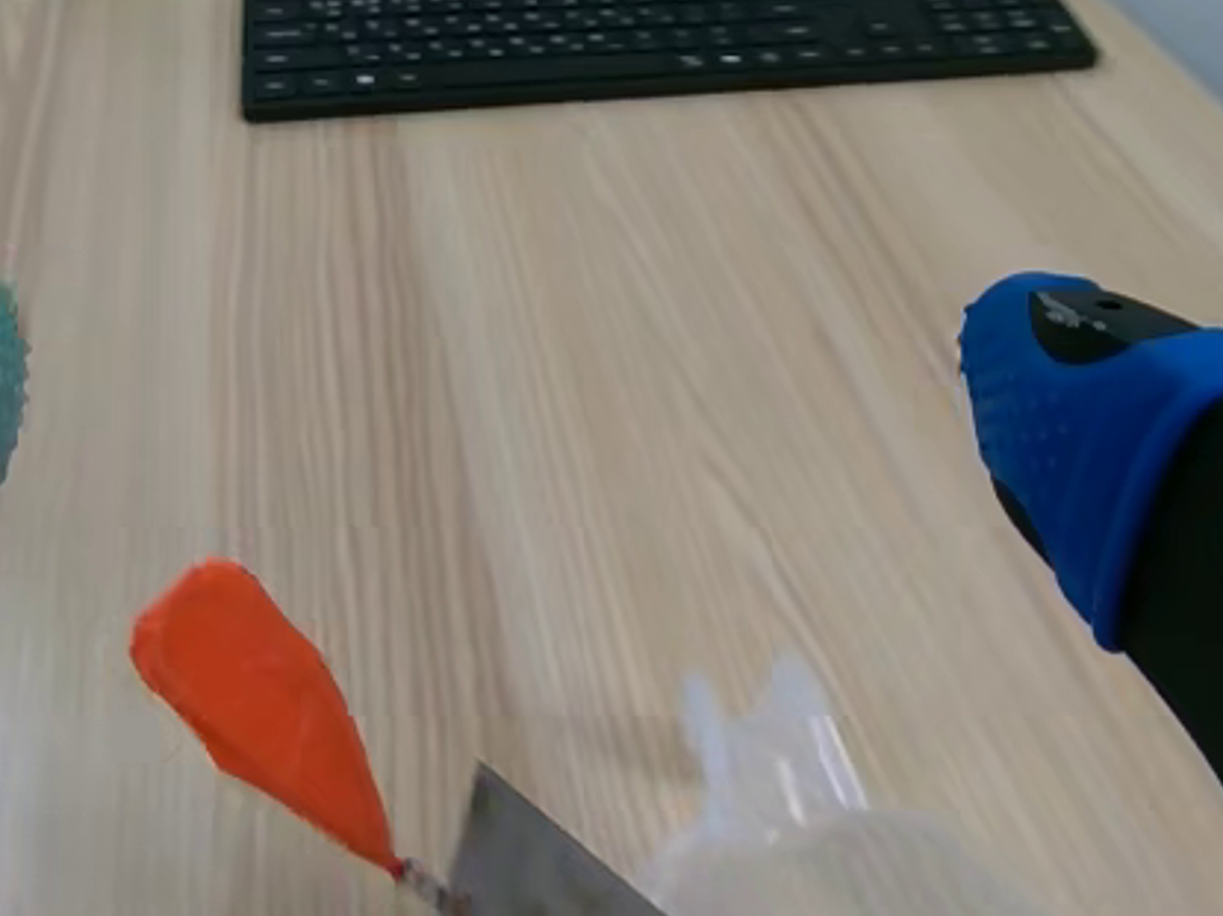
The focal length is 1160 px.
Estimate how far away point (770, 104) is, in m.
0.537
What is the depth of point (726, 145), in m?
0.512
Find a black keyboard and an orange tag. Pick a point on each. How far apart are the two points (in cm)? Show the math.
Black keyboard: pixel (567, 25), depth ≈ 55.1 cm
Orange tag: pixel (213, 646), depth ≈ 14.5 cm
Difference across the image ≈ 17.3 cm
Depth difference = 55.1 - 14.5 = 40.6 cm
Distance = sqrt(difference across the image^2 + depth difference^2) = sqrt(17.3^2 + 40.6^2) = 44.1 cm
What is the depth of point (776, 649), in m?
0.333
